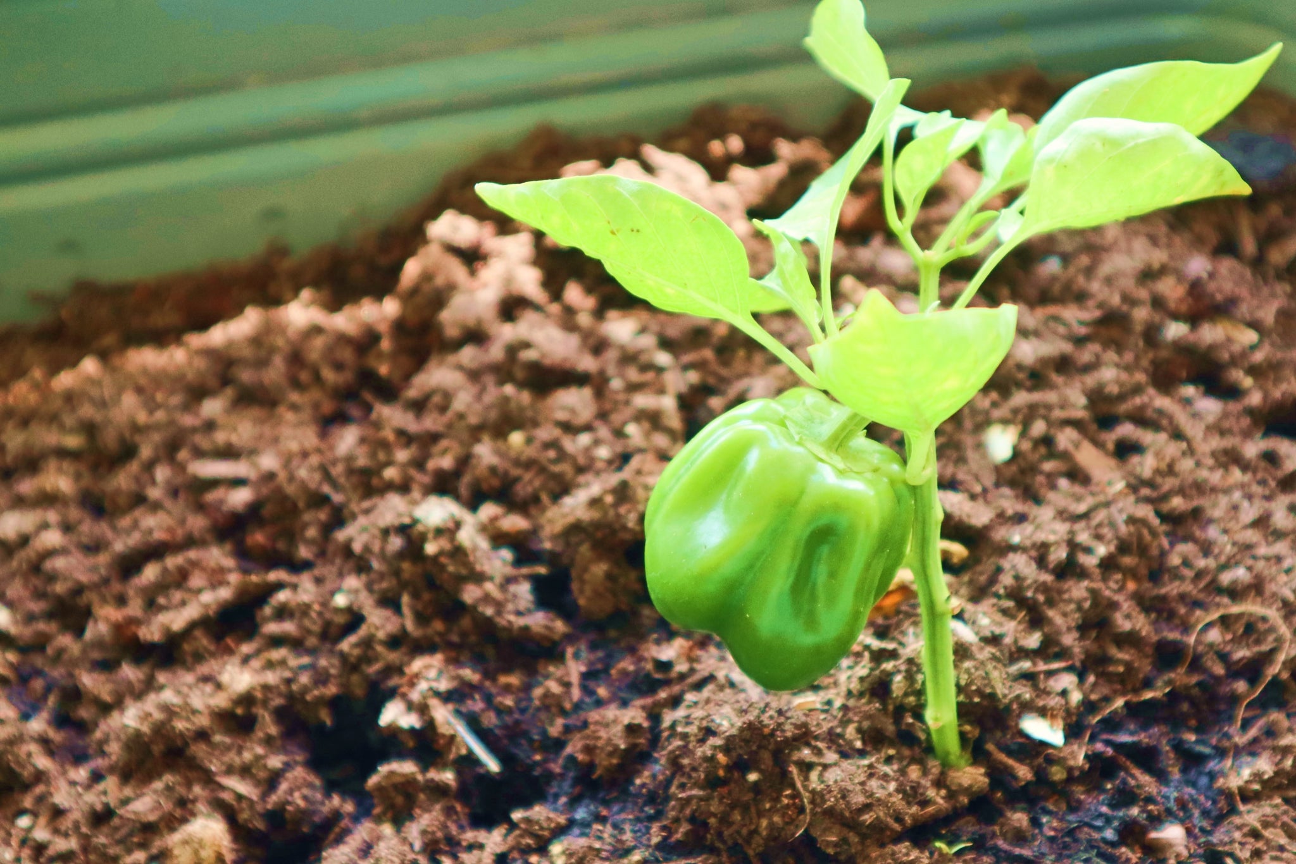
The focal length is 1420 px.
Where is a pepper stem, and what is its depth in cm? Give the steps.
Position in the image: (933, 618)
Endpoints: (921, 439), (949, 766)
Size in the image = sqrt((949 - 921)^2 + (766 - 439)^2) = 328 px
Real size ≈ 7.2 cm
Distance from the camera = focal length * real size / size in the image = 1420 * 7.2 / 328 = 31.2 cm
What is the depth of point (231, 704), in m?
0.38
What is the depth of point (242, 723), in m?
0.38
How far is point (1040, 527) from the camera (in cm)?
38.8
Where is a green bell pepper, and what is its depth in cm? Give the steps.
Position in the image: (779, 535)
Endpoints: (738, 665), (823, 395)
Size in the image = sqrt((823 - 738)^2 + (665 - 395)^2) = 283 px
Real size ≈ 6.1 cm
Distance from the camera = focal length * real size / size in the image = 1420 * 6.1 / 283 = 30.6 cm
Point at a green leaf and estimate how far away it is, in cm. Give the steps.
Position in the image: (650, 246)
Endpoints: (478, 184), (818, 379)
Size in the image = sqrt((818 - 478)^2 + (379 - 184)^2) = 392 px
Real size ≈ 7.8 cm
Distance from the camera = focal length * real size / size in the image = 1420 * 7.8 / 392 = 28.3 cm
